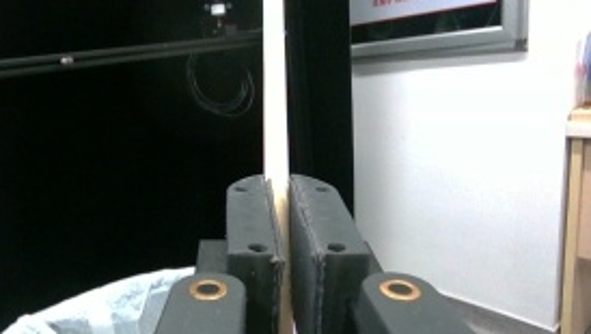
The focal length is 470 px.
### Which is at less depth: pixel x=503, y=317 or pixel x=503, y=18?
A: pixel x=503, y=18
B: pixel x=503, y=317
A

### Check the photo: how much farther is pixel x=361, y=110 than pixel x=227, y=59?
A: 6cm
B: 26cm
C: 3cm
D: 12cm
B

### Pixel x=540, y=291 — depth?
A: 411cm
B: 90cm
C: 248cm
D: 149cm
D

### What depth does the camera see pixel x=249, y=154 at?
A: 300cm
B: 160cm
B

